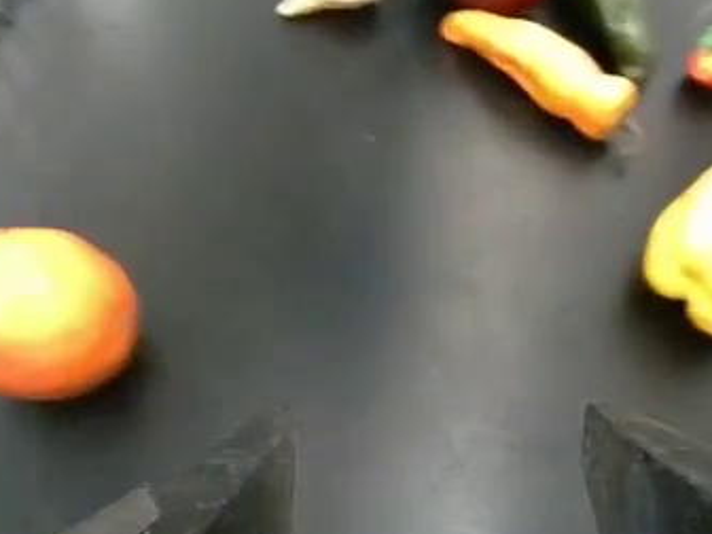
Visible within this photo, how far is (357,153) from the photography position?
0.383 m

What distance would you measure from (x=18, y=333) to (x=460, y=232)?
21.1 cm

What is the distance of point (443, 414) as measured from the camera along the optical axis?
0.307m

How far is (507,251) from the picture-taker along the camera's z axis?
35.3 cm

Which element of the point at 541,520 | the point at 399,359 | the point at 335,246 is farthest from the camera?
the point at 335,246

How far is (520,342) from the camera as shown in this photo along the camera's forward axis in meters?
0.327

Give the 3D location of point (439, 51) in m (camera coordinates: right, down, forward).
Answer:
(0.052, -0.131, 0.426)

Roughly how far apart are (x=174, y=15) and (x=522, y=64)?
21.3 cm

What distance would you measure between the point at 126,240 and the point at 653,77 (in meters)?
0.324

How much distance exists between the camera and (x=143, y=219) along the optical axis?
356 mm

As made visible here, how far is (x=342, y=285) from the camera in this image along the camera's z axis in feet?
1.114

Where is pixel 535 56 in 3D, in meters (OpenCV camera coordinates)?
(0.101, -0.118, 0.388)

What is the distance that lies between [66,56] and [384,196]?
0.681 feet

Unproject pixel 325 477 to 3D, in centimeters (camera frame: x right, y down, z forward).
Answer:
(-1.3, 9.1, 29.0)

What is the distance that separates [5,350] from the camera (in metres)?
0.257

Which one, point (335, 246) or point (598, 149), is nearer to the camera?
point (335, 246)

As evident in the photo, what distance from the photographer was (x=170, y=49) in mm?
419

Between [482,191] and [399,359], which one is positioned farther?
[482,191]

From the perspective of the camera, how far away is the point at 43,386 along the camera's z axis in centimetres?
27.1

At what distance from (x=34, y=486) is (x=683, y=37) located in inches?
17.66

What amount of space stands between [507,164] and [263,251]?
0.144 meters

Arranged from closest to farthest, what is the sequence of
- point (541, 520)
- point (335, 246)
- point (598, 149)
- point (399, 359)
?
point (541, 520), point (399, 359), point (335, 246), point (598, 149)

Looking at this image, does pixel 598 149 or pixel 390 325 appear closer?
pixel 390 325
